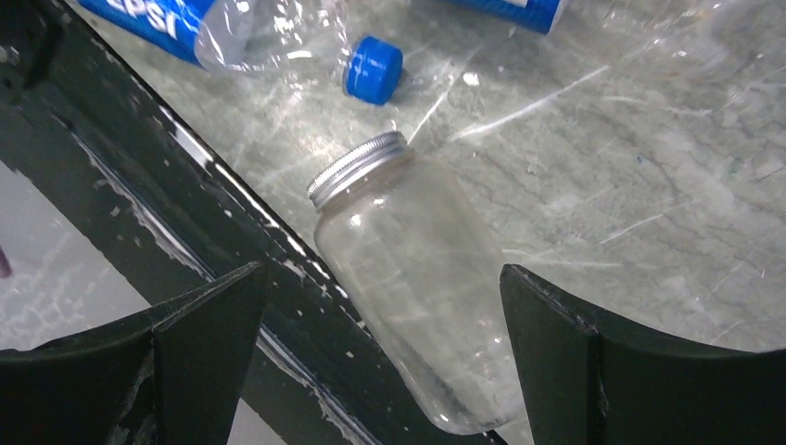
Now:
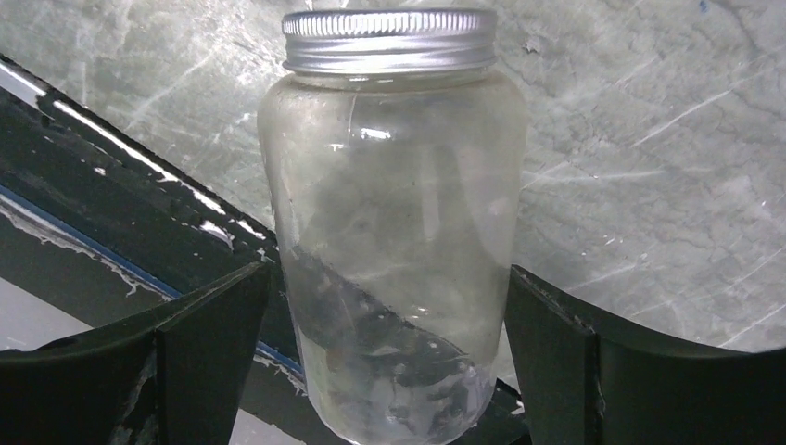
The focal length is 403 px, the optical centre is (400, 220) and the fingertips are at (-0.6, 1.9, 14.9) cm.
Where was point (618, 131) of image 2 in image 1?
[589, 231]
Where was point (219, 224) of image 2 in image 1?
[297, 263]
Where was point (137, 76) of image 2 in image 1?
[275, 156]
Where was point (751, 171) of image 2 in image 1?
[685, 273]
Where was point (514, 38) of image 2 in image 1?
[520, 164]
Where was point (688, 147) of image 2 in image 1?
[638, 249]
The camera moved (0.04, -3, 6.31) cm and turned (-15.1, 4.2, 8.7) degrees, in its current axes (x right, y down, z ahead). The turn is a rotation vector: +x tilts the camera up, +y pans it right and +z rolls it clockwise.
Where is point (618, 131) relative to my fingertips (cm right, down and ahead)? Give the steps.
Match in image 1: (589, 231)
Lens distortion: small
Without the rotation = (589, 231) rotated by (15.1, -4.2, -8.7) degrees = (552, 98)
Disparity in x = 552 - 618 = -66 px
Pixels from centre = 552 - 400 = 152 px
Depth = (focal length * move right - pixels from centre * move ahead) / disparity = (403 * 0.04 - 152 * 6.31) / (-66) = (16.12 - 959.12) / (-66) = -943 / (-66) = 14.3 cm
Right of the camera = (x - centre x) * depth / focal length = (618 - 400) * 14.3 / 403 = 7.7 cm
Down from the camera = (y - centre y) * depth / focal length = (131 - 220) * 14.3 / 403 = -3.2 cm
From the fingertips = (right, down, depth) - fingertips = (7.7, -3.2, 14.3) - (-0.6, 1.9, 14.9) = (8.3, -5.1, -0.6) cm
Between the fingers? no
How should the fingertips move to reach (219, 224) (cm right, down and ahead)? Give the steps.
Match in image 1: (297, 263)
Lens distortion: small
Without the rotation = (297, 263) rotated by (15.1, -4.2, -8.7) degrees = (264, 174)
Disparity in y = 174 - 224 = -50 px
Pixels from centre = 174 - 220 = -46 px
Depth = (focal length * move down - pixels from centre * move ahead) / disparity = (403 * (-3) - (-46) * 6.31) / (-50) = (-1209 - (-290.26)) / (-50) = -918.74 / (-50) = 18.4 cm
Right of the camera = (x - centre x) * depth / focal length = (219 - 400) * 18.4 / 403 = -8.3 cm
Down from the camera = (y - centre y) * depth / focal length = (224 - 220) * 18.4 / 403 = 0.2 cm
From the fingertips = (right, down, depth) - fingertips = (-8.3, 0.2, 18.4) - (-0.6, 1.9, 14.9) = (-7.7, -1.7, 3.5) cm
Between the fingers? no
